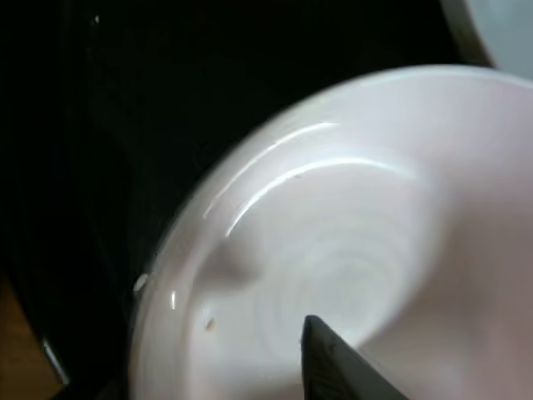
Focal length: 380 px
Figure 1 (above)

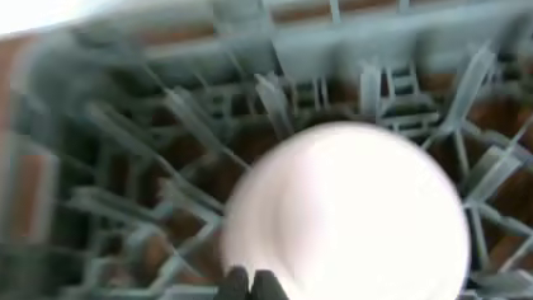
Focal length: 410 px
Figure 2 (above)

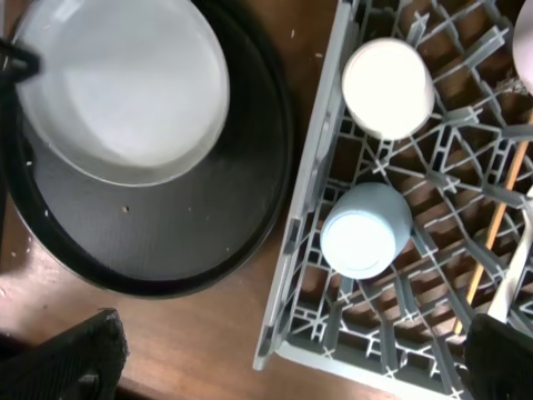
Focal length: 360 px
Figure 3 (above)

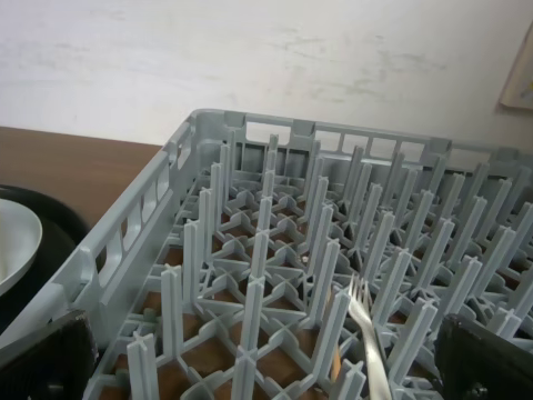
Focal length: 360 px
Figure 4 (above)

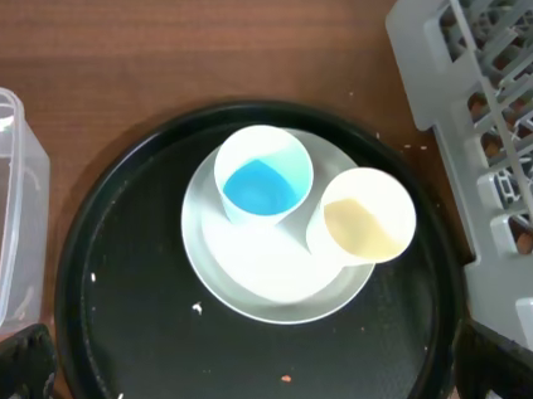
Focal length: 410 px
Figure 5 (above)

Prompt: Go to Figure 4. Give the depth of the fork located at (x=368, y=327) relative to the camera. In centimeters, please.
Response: 28.4

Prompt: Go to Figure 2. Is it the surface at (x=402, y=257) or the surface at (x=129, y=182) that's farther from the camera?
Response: surface at (x=129, y=182)

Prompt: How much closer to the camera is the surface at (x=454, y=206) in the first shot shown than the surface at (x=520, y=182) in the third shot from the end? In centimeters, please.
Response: 19.5

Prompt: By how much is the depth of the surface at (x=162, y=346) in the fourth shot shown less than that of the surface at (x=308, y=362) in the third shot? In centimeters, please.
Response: 11.7

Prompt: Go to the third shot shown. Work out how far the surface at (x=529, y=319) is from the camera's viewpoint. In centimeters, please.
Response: 31.4

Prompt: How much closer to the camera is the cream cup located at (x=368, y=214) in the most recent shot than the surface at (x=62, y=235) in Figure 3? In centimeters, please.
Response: 9.0

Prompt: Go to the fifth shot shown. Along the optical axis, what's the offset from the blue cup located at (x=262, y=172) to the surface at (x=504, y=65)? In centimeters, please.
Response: 10.9

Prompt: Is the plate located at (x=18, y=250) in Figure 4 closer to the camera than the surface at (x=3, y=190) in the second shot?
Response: No

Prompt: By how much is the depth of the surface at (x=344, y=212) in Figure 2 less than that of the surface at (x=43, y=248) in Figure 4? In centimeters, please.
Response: 16.7

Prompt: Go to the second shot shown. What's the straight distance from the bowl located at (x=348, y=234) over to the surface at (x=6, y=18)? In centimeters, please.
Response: 39.7

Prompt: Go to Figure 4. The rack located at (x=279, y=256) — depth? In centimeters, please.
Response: 36.1

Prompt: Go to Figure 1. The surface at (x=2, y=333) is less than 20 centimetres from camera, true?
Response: Yes

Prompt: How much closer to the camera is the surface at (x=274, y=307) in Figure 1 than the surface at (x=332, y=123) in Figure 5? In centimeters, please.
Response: 32.1

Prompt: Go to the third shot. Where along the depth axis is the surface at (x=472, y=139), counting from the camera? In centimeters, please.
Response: 31.6

